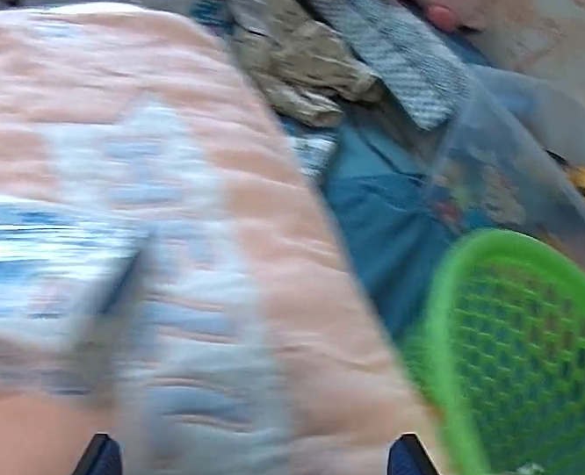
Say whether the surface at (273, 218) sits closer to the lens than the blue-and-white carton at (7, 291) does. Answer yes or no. no
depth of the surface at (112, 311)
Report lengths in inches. 7.0
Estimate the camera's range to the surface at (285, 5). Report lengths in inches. 41.0
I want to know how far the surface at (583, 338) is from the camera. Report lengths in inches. 16.2
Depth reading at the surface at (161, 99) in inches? 14.4
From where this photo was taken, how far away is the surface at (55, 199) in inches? 10.7
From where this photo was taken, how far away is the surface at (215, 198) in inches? 12.4
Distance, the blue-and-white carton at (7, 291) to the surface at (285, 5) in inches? 39.8
